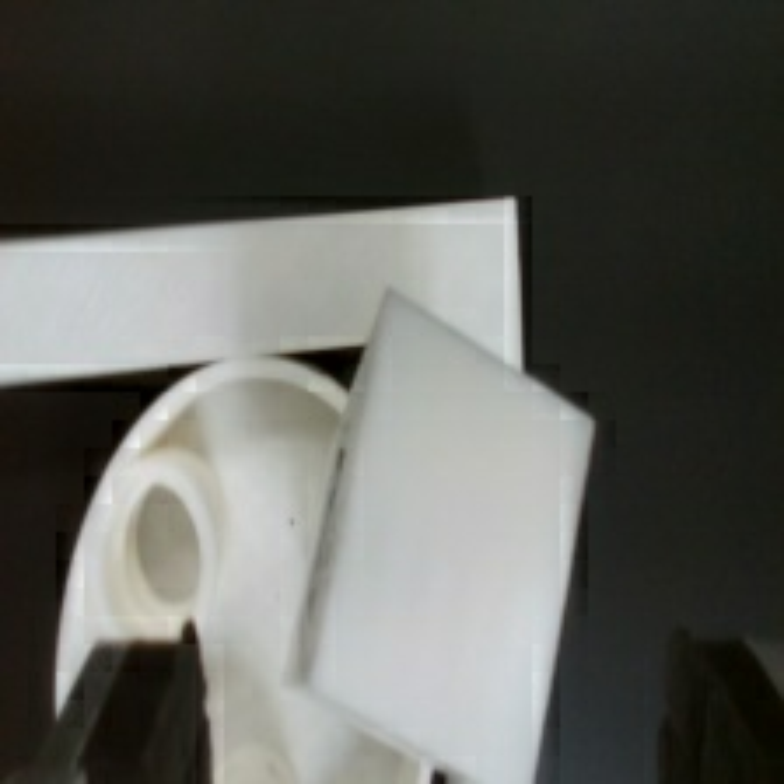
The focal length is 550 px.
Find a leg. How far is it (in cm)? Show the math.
Location: (439, 544)
Opposite edges: (331, 514), (570, 568)
Apparent size = √((570 − 331)² + (568 − 514)²) = 245 px
Actual size ≈ 3.6 cm
Distance from the camera = focal length × actual size / apparent size = 550 × 3.6 / 245 = 8.1 cm
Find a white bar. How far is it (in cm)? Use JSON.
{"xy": [246, 281], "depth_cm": 14.6}
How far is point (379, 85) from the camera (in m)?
0.175
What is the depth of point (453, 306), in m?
0.152
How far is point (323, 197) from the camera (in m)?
0.175
